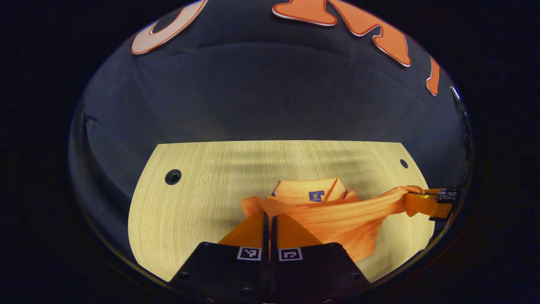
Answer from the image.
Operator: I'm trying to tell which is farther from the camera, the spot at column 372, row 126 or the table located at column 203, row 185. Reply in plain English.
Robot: It's the spot at column 372, row 126.
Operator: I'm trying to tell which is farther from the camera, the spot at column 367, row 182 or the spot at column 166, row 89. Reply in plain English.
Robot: It's the spot at column 367, row 182.
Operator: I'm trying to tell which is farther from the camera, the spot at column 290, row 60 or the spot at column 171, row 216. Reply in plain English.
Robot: It's the spot at column 171, row 216.
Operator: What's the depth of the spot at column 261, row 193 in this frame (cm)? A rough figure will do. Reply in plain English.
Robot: Maybe 30 centimetres.
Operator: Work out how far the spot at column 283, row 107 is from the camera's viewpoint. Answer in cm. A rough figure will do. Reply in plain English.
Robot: It's roughly 30 centimetres from the lens.
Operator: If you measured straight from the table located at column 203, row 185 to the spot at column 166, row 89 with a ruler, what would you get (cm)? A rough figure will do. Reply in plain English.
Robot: Just about 30 centimetres.
